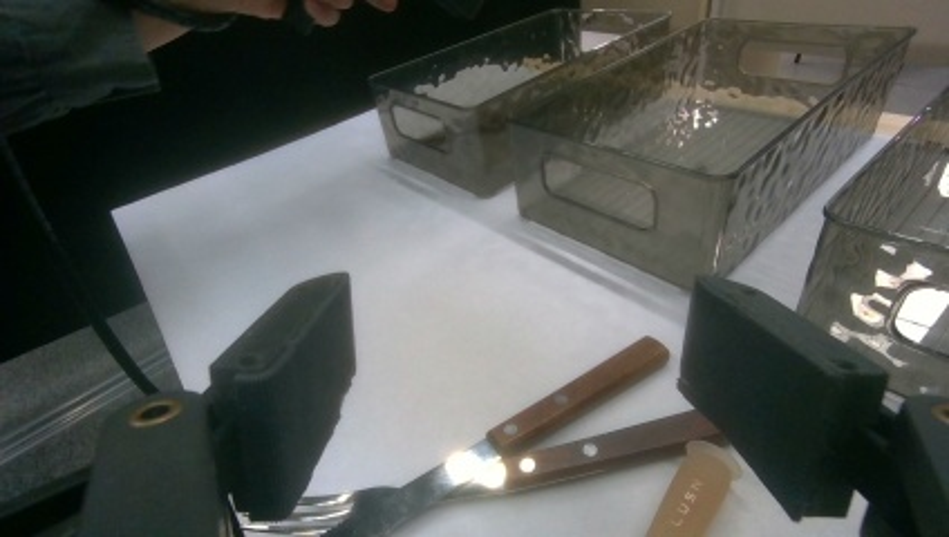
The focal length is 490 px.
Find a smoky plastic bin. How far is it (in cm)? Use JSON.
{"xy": [677, 151], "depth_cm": 40.5}
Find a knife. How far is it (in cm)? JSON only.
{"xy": [641, 359], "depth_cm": 23.4}
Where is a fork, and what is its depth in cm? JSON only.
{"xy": [598, 453], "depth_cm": 20.1}
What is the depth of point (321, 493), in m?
0.217
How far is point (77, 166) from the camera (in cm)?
112.6
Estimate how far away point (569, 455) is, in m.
0.202
